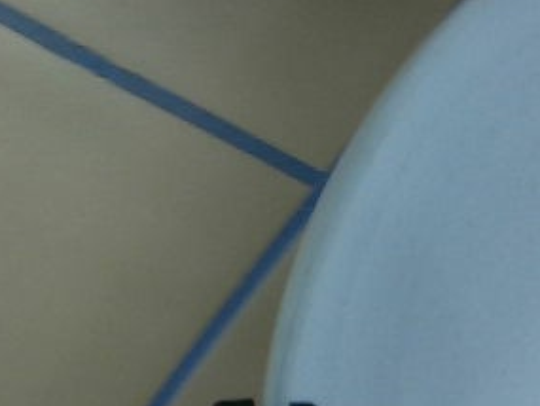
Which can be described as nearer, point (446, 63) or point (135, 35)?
point (446, 63)

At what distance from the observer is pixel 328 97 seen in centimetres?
40.3

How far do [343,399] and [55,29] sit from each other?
245 mm

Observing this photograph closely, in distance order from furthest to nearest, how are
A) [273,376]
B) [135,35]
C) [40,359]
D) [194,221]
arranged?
[40,359] → [194,221] → [135,35] → [273,376]

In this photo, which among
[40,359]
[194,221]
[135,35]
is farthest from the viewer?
[40,359]

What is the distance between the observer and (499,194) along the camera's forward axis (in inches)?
8.05

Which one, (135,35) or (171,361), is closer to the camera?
(135,35)

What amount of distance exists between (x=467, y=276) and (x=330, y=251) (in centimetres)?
4.4

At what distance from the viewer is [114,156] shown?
0.415m

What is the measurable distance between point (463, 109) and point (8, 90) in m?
0.264

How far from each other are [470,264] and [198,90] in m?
0.216

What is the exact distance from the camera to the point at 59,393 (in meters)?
0.492

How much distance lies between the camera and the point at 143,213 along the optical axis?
432mm

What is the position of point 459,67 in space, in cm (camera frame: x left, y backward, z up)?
(-3.8, -18.1, 2.8)

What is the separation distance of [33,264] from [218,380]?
0.401 ft

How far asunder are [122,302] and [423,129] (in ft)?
0.999

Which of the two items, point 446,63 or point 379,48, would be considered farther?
point 379,48

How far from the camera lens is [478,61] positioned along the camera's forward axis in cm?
18.3

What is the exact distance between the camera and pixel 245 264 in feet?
1.478

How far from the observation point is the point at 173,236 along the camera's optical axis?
17.32 inches

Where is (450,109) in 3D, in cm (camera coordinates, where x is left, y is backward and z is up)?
(-3.7, -18.6, 2.0)

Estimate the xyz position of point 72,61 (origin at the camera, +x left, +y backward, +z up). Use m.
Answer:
(0.089, -0.388, 0.064)

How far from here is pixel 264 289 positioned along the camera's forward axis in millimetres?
459
